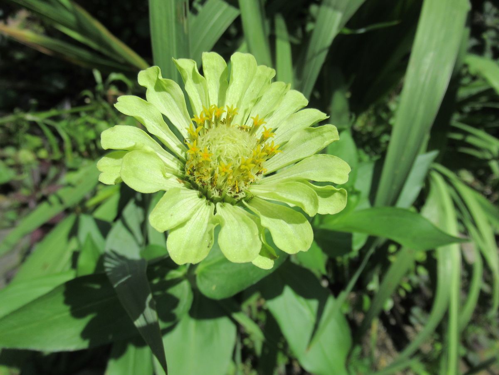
I'm about to grab the flower at (227, 160). How wide is it, in meters? Return JSON. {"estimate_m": 0.069}
Next: the green leaf at (393, 227) or the flower petal at (314, 170), which is closer to the camera? Return JSON. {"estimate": "flower petal"}
What's the overall length of the flower petal at (314, 170), in meters? Return JSON. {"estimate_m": 0.024}
How far would I have to move to get from the flower at (227, 160) to the flower petal at (314, 170) in a straight line, in meters? Return JSON. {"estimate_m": 0.026}
